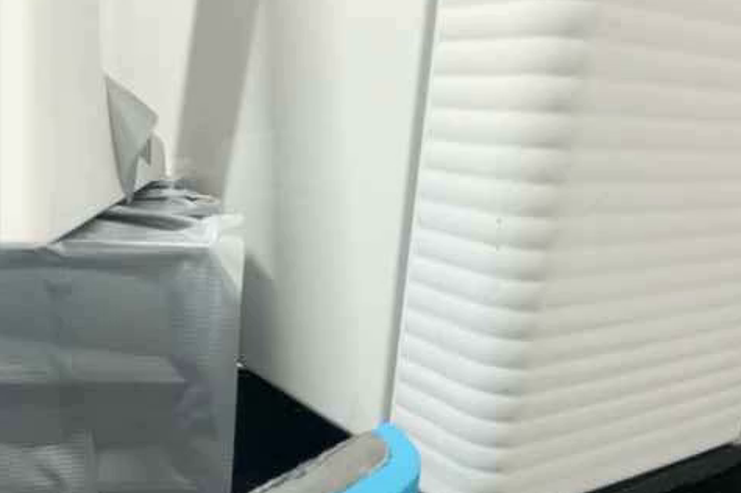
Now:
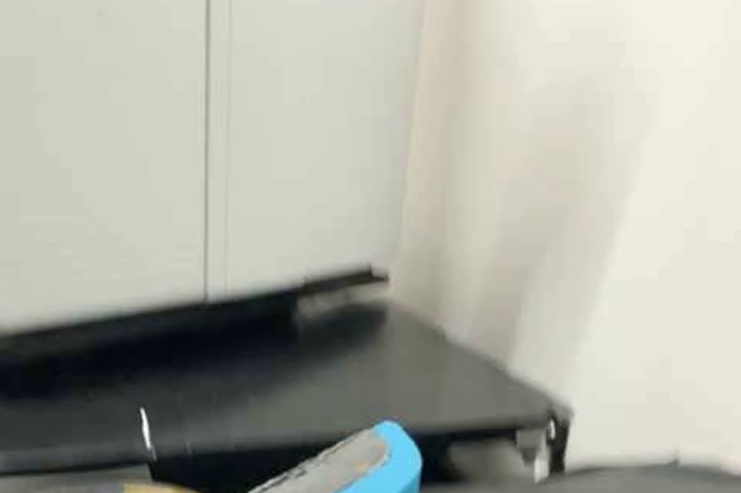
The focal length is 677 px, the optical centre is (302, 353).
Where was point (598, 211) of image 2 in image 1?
out of view
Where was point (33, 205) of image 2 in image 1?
[591, 334]
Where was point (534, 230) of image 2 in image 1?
out of view
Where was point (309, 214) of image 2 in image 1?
out of view
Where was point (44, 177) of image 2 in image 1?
[615, 288]
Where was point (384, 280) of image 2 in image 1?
out of view
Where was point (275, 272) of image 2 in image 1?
out of view
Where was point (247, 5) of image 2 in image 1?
out of view
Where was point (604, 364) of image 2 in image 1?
out of view
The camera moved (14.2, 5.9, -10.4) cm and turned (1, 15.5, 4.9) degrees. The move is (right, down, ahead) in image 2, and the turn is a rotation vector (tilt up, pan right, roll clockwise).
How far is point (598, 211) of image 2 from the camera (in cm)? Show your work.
Same point in image 1: out of view, so can't triangulate
Depth ~ 40.2 cm
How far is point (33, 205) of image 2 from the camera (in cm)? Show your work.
Same point in image 1: (591, 334)
Lens distortion: small
With the camera's turn undone = (591, 334) rotated by (-1, -15.5, -4.9) degrees = (391, 331)
Disparity in x = 391 - 33 = 358 px
Pixels from centre = 391 - 302 = 89 px
Depth = (focal length * move right - pixels from centre * move ahead) / disparity = (677 * 14.2 - 89 * (-10.4)) / 358 = (9613.4 - (-925.6)) / 358 = 10539 / 358 = 29.4 cm
